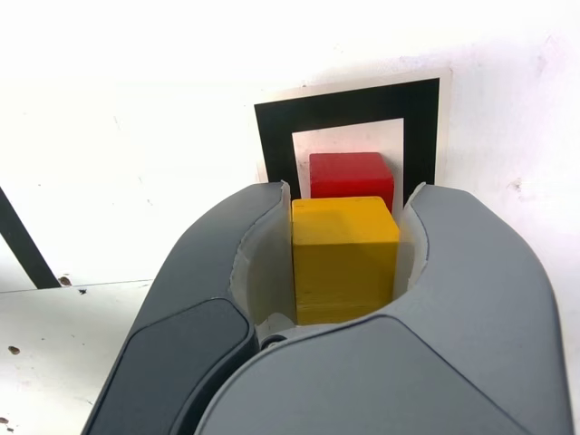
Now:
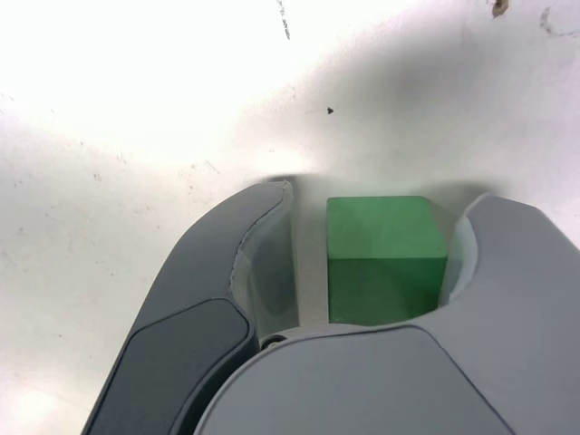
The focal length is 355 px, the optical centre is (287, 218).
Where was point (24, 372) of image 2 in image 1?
out of view
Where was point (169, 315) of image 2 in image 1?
on the gripper
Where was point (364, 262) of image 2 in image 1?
moved
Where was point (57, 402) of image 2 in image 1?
out of view
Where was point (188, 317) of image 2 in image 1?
on the gripper
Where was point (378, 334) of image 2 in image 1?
on the gripper
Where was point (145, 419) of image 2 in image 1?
on the gripper
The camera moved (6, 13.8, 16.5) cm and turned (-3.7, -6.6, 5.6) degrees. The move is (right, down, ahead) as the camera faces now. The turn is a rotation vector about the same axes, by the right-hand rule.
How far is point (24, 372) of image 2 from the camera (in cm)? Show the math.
Match in image 1: out of view, so can't triangulate
Depth: about 25.1 cm
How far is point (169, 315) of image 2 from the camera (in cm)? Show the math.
Match in image 1: it moves with the camera, so can't triangulate
Depth: about 7.4 cm
